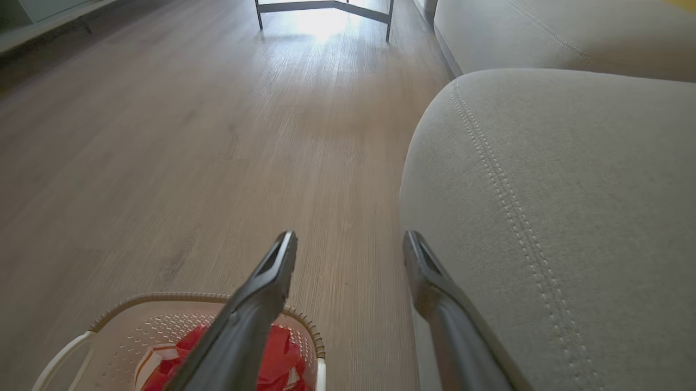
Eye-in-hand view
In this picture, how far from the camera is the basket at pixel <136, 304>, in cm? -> about 32.9 cm
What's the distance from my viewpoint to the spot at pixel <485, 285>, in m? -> about 0.197 m
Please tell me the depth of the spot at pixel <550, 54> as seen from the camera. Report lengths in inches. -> about 19.5 in
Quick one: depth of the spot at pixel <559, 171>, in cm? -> about 20.3 cm
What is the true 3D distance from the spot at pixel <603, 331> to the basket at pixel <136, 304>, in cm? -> about 44.9 cm
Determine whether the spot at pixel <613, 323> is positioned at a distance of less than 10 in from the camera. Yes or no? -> yes
